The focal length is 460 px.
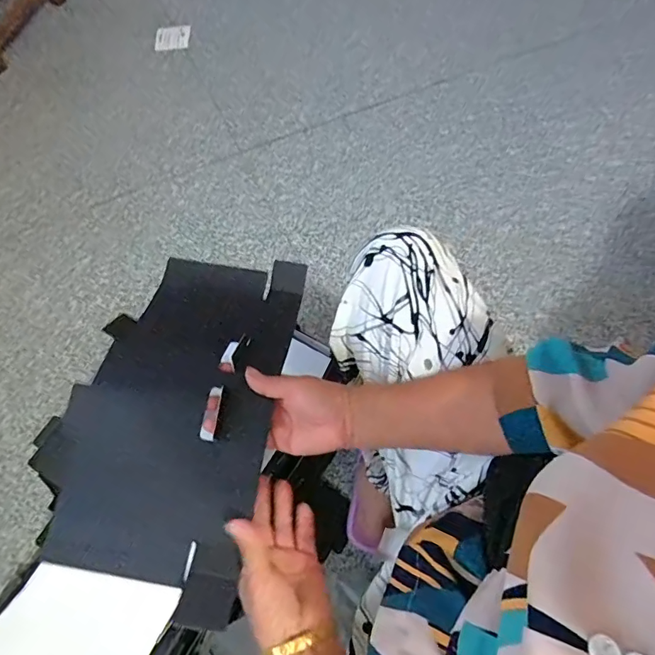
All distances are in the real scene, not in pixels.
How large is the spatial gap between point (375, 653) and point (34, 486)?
2.157 feet

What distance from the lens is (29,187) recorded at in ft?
3.45

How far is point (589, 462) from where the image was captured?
0.748 feet

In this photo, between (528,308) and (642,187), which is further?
(642,187)

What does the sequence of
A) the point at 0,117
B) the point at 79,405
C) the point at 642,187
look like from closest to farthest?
the point at 79,405 < the point at 642,187 < the point at 0,117

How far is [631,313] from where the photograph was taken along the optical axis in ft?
2.84

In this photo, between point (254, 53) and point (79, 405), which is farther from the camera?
point (254, 53)

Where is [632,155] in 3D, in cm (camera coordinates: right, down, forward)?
(70.9, -40.0, 108.4)

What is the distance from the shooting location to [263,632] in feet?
1.14

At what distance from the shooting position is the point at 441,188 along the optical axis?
103.0 centimetres

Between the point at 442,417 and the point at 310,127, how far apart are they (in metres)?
0.93

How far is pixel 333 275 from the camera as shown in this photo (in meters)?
0.92

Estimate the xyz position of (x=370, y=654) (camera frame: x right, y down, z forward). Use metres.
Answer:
(0.032, 0.240, 0.337)

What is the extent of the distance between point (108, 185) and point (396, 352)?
89.5 cm

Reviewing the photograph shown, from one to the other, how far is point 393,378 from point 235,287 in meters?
0.24

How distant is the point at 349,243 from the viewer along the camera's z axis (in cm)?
95.1

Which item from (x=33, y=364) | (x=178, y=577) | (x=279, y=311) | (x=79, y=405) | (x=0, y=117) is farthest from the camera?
(x=0, y=117)

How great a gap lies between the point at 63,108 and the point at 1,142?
0.18 m

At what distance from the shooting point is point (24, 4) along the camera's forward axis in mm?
1350

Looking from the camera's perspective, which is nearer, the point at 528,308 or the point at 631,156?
the point at 528,308

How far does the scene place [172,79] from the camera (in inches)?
48.49

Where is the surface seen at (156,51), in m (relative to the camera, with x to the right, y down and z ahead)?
(-0.482, -0.777, 1.290)

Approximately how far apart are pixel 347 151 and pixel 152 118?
50.4 cm
